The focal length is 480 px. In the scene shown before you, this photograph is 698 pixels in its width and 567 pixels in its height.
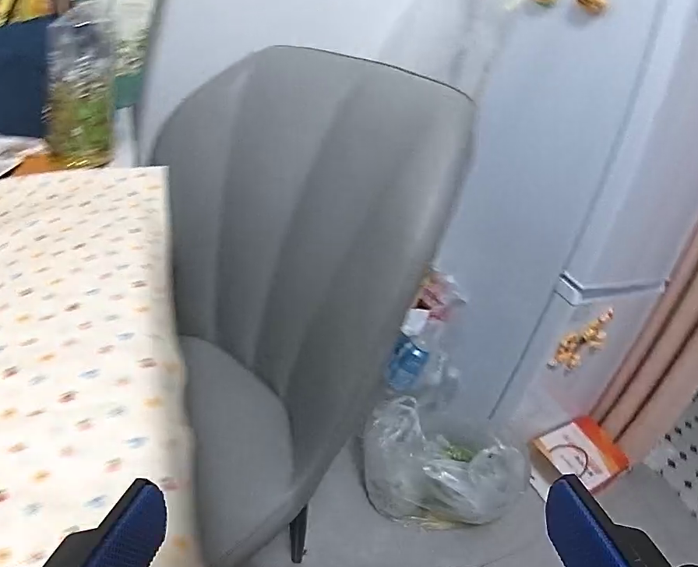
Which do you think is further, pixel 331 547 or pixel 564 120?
pixel 331 547

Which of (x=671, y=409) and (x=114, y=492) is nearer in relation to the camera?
(x=114, y=492)

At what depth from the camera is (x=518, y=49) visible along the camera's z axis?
0.898 metres

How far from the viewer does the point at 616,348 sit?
1.103 metres

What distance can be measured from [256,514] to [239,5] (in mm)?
909

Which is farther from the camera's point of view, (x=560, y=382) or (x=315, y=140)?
(x=560, y=382)

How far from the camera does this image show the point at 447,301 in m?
1.161

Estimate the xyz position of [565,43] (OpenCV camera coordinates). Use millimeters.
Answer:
(416, -488, 793)

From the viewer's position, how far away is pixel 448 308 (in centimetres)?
116.8

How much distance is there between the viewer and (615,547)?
7.1 centimetres

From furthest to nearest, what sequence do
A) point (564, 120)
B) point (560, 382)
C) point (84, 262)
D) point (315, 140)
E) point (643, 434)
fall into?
point (643, 434) > point (560, 382) > point (564, 120) > point (315, 140) > point (84, 262)

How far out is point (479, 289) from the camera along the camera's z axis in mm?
1101

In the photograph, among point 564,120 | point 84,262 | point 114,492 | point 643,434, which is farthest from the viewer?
point 643,434

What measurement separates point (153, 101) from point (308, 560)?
39.49 inches

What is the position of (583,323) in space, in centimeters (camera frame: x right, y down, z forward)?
(49.1, 7.3, 92.1)

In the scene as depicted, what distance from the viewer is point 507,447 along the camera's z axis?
867 millimetres

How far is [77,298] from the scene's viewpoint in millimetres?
304

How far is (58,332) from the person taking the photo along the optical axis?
0.889 ft

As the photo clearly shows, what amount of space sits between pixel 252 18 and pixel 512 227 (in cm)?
70.3

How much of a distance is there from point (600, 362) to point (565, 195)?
490mm

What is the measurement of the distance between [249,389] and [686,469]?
60.46 inches

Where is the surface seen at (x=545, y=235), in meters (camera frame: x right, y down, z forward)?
(0.396, -0.105, 0.914)

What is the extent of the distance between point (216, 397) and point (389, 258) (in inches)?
13.45
